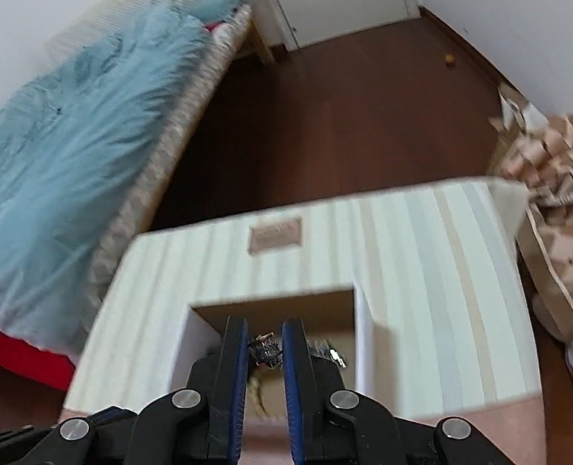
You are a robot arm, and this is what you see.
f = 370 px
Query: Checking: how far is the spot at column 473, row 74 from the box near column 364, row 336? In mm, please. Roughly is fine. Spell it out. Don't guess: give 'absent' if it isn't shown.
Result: One thousand five hundred forty-nine millimetres.
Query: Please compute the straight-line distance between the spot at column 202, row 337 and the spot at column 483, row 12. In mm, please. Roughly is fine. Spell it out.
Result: One thousand four hundred eighty-five millimetres.
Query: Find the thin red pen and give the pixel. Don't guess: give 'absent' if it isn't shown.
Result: absent
